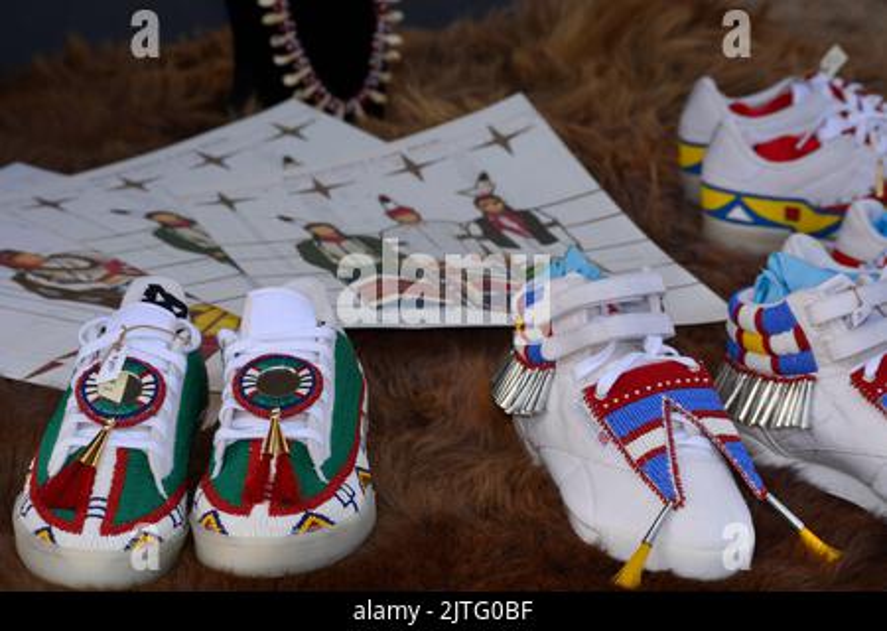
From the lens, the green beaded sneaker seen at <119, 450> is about 1.14 m away.
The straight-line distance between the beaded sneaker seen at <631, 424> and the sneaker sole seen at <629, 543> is 0.08 m.
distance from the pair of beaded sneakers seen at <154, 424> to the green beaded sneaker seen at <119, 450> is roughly 0.03 m
